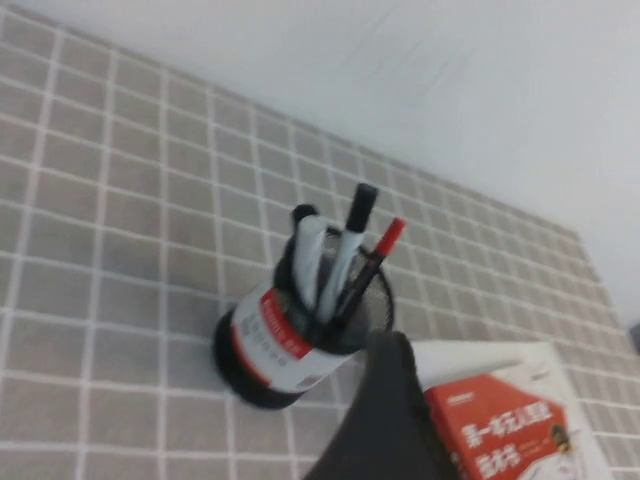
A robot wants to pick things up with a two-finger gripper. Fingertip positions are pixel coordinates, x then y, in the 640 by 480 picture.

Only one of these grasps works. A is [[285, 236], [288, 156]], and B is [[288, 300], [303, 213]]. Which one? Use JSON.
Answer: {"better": "B", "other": "finger_hits_object"}

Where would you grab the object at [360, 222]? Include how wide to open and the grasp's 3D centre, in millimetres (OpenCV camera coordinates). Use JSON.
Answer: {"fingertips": [[327, 206], [403, 313]], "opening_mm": 90, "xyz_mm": [34, 7, 407]}

